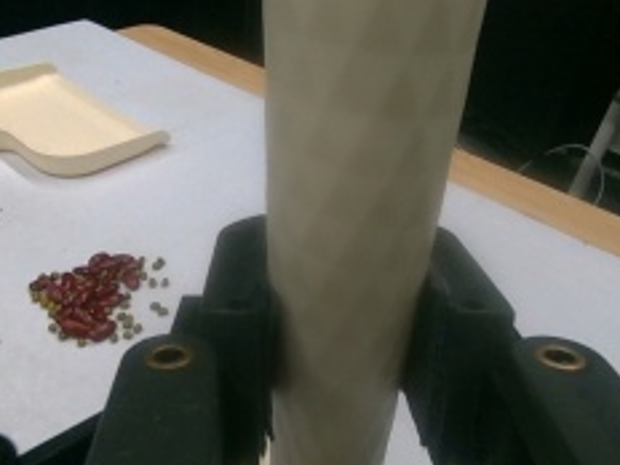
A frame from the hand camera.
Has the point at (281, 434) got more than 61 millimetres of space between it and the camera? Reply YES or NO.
YES
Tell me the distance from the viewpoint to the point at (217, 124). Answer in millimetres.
approx. 511 millimetres
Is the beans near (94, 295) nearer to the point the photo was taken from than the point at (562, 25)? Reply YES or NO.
YES
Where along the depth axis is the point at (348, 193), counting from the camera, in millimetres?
approx. 72 millimetres
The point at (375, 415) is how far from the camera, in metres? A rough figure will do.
approx. 0.10 metres
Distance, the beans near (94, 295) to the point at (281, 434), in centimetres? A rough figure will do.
approx. 25 centimetres
